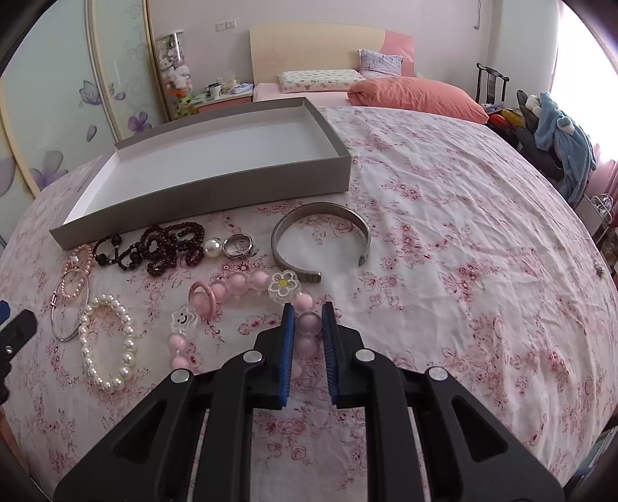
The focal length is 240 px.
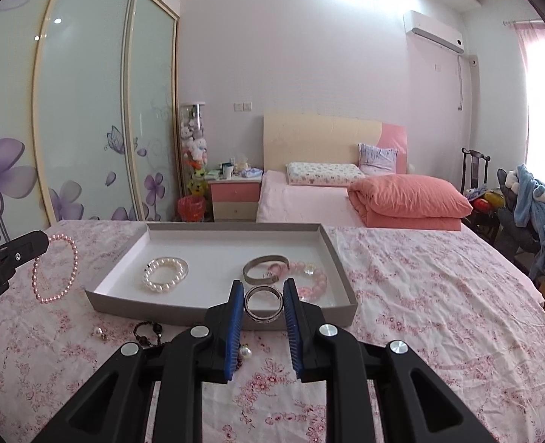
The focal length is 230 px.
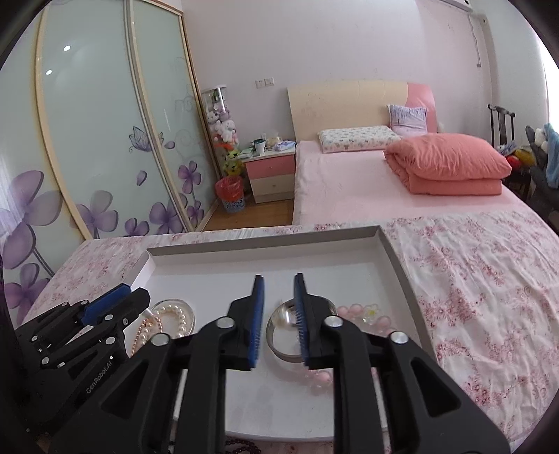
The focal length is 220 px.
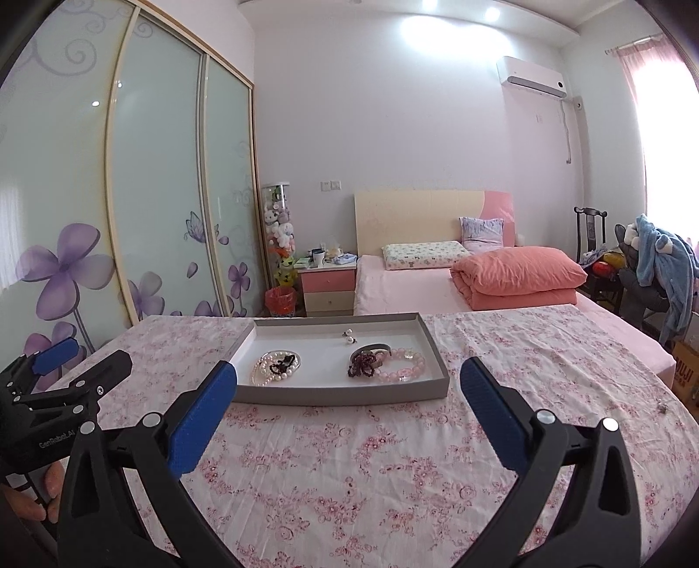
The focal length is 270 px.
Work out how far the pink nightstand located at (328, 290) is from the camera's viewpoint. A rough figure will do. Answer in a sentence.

The pink nightstand located at (328, 290) is at a depth of 2153 millimetres.

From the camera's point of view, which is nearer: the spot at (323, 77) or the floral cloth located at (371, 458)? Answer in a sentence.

Of the spot at (323, 77) and the floral cloth located at (371, 458), nearest the camera position is the floral cloth located at (371, 458).

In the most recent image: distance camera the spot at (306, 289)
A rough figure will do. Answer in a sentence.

The camera sees the spot at (306, 289) at a depth of 2170 millimetres.

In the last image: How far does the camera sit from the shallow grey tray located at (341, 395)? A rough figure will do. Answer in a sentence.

From the lens, the shallow grey tray located at (341, 395) is about 308 millimetres away.

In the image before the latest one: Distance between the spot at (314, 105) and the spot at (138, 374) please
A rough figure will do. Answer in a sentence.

The direct distance between the spot at (314, 105) and the spot at (138, 374) works out to 2051 millimetres.

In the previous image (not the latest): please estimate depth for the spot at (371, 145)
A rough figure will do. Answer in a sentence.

The scene depth at the spot at (371, 145) is 1435 millimetres.

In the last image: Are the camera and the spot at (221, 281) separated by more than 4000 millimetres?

nope

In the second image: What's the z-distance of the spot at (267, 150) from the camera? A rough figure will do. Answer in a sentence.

The spot at (267, 150) is at a depth of 2117 millimetres.

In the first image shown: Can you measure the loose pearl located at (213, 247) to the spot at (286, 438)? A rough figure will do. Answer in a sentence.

The real-world distance between the loose pearl located at (213, 247) and the spot at (286, 438) is approximately 123 millimetres.

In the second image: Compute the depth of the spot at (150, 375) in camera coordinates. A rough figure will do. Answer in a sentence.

The z-distance from the camera to the spot at (150, 375) is 58 millimetres.

